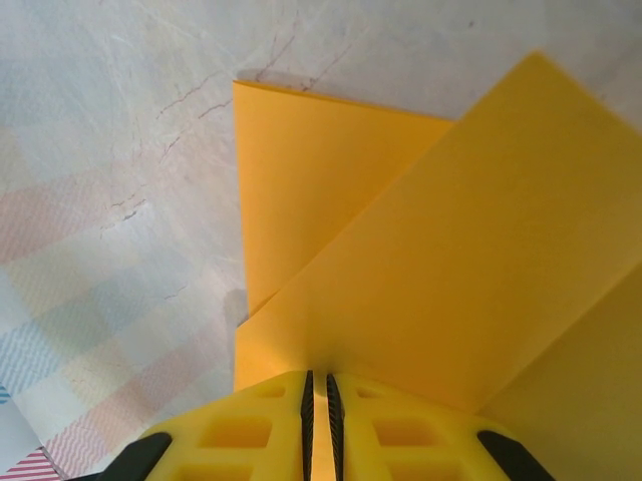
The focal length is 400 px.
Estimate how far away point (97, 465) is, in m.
0.34
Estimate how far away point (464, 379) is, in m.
0.07
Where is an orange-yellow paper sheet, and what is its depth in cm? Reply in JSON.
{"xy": [483, 260], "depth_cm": 5.7}
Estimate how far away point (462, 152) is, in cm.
5.3
